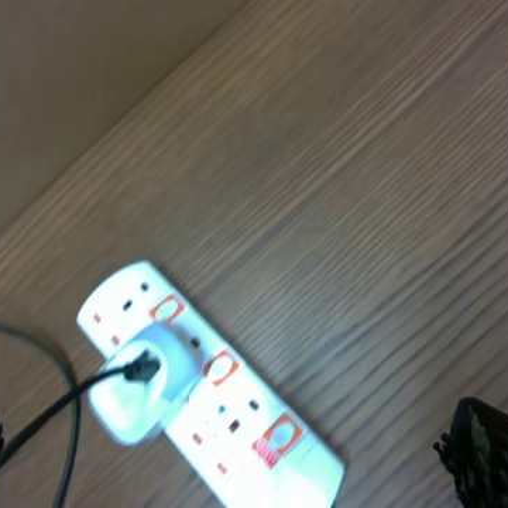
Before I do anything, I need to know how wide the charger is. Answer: 0.051 m.
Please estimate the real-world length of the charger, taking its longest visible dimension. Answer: 0.072 m.
